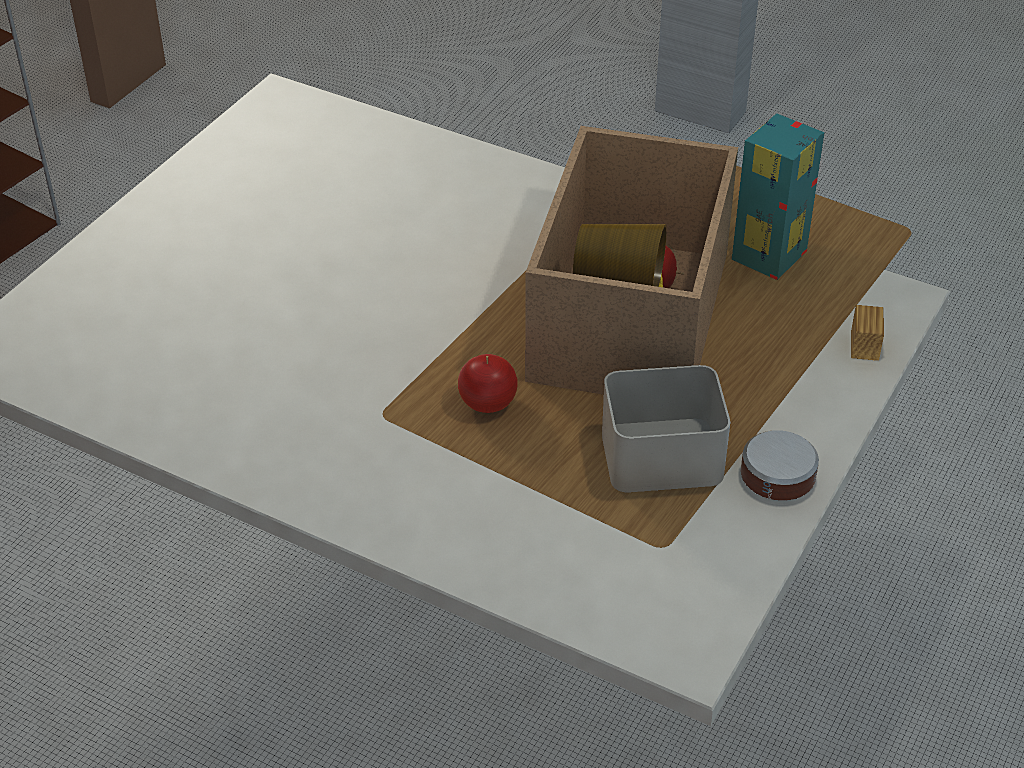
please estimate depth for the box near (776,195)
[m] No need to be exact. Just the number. 2.1
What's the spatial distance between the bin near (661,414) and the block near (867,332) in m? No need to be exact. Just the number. 0.3
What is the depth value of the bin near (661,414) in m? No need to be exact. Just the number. 2.0
